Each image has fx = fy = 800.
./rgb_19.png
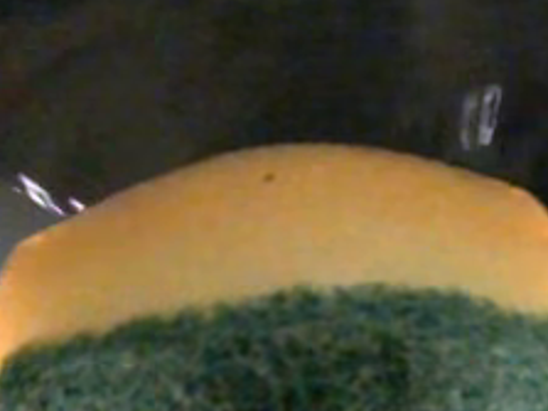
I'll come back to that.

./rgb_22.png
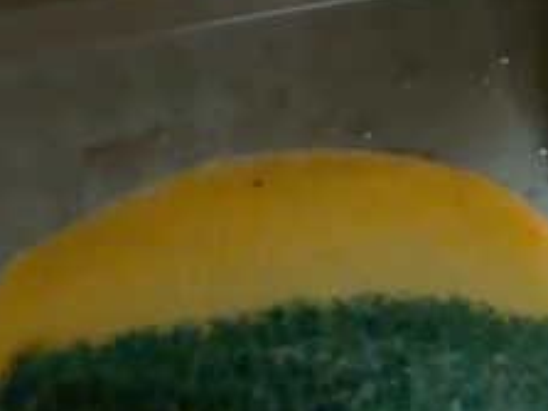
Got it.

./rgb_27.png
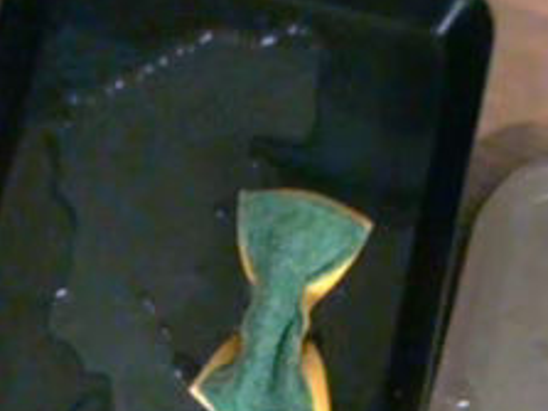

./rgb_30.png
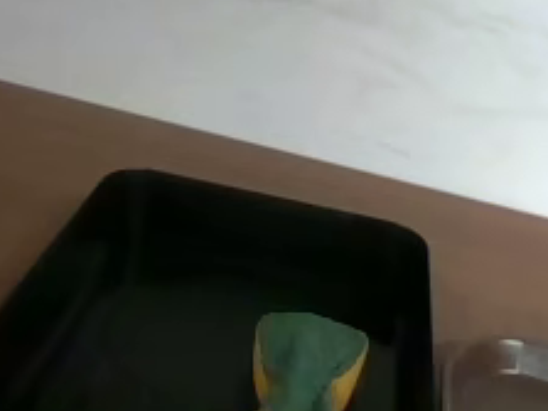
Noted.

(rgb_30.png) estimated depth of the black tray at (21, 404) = 0.345 m
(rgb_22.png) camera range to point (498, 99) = 0.240 m
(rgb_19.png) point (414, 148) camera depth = 0.132 m
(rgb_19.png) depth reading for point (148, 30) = 0.132 m
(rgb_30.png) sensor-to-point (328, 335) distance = 0.366 m
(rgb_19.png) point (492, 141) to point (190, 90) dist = 0.050 m
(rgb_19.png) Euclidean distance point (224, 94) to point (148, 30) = 0.016 m
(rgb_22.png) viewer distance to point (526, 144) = 0.247 m
